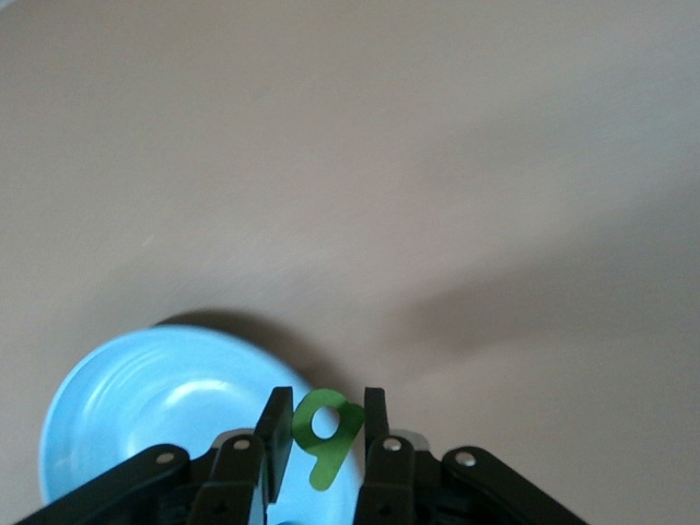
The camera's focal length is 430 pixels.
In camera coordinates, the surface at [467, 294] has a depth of 22.4cm.
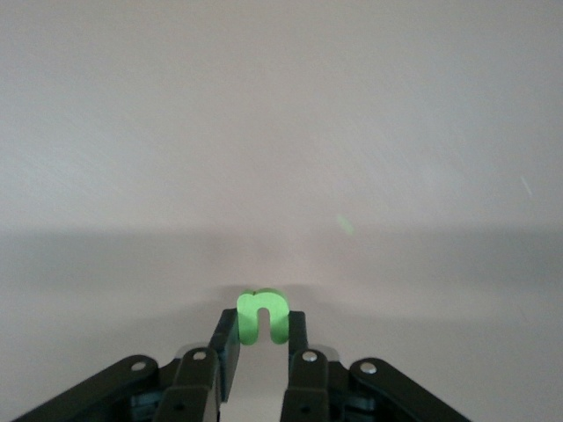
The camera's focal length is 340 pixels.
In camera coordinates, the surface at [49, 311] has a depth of 17.8cm.
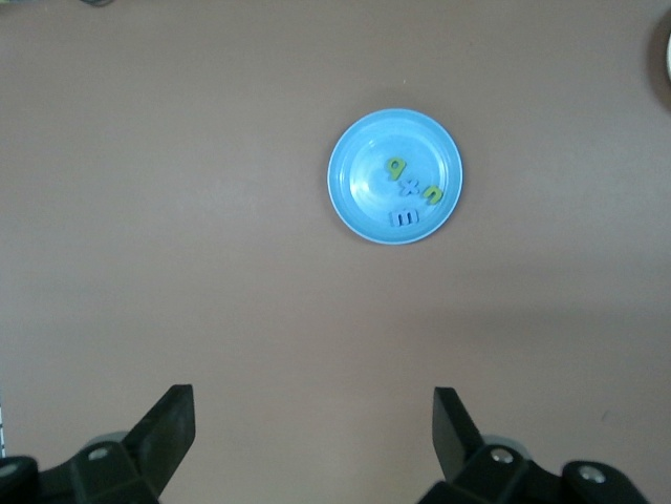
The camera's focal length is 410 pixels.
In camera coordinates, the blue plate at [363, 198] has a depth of 63.2cm.
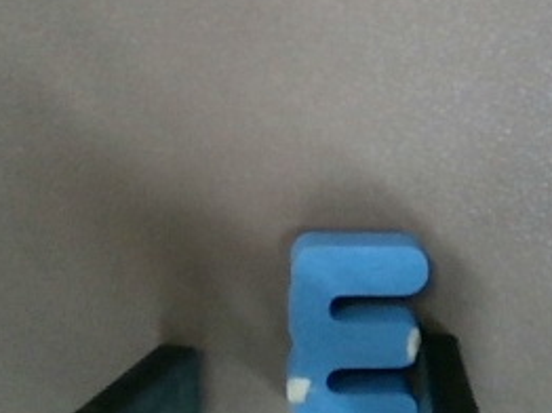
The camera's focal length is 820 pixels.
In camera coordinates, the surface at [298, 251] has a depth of 13.9cm.
